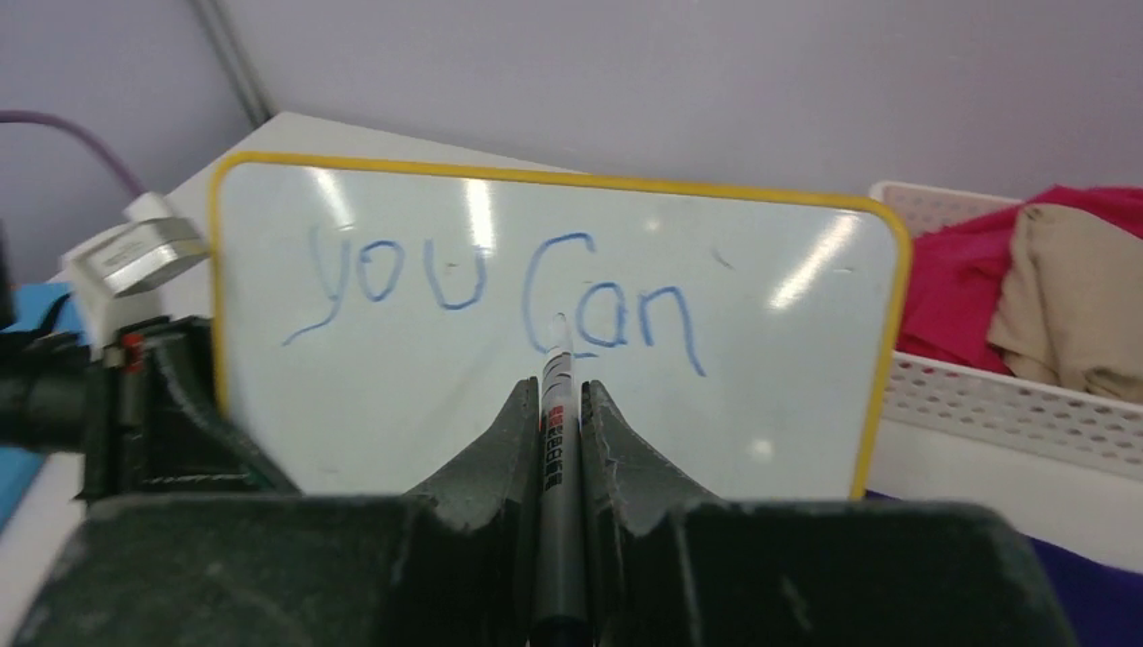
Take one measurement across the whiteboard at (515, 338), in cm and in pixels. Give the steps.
Physical size ≈ 35.3 cm
Edge pixels: (215, 317), (888, 365)
Size in the image = √((888 - 215)² + (365 - 317)²) = 675 px
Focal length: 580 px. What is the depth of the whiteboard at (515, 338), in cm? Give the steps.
Depth = focal length × physical size / size in the image = 580 × 35.3 / 675 = 30.3 cm
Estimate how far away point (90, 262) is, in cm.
28.0
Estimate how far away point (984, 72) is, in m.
0.48
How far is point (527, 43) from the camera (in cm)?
61.8
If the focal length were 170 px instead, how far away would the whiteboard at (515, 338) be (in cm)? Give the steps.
Depth = focal length × physical size / size in the image = 170 × 35.3 / 675 = 8.9 cm
